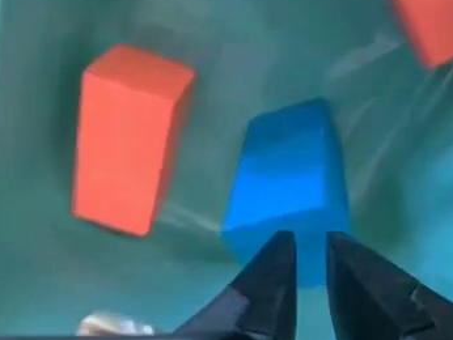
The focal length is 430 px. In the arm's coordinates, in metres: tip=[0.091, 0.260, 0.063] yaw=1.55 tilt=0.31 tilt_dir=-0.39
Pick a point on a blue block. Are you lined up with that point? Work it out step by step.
Blue block: pixel (287, 182)
Going straight down, the gripper lands at: (323, 141)
Error right in the picture: about -0.010 m
Error up in the picture: about 0.006 m (as if seen from straight overhead; perspective puts the point's pixel below the landing spot)
Picture right, in the arm's axes = (cos(yaw), sin(yaw)) = (cos(1.55), sin(1.55)) = (0.021, 1.000)
Picture up, in the arm's axes = (-sin(yaw), cos(yaw)) = (-1.000, 0.021)
Move = error right * picture right + error up * picture up = -0.010 * (0.021, 1.000) + 0.006 * (-1.000, 0.021) = (-0.006, -0.010) m
Target = tip + move = (0.091, 0.260) + (-0.006, -0.010) = (0.085, 0.250) m
Length of the move = sqrt((-0.006)^2 + (-0.010)^2) = 0.012 m
Lined up (within 0.02 m)? 0.012 < 0.02, so yes
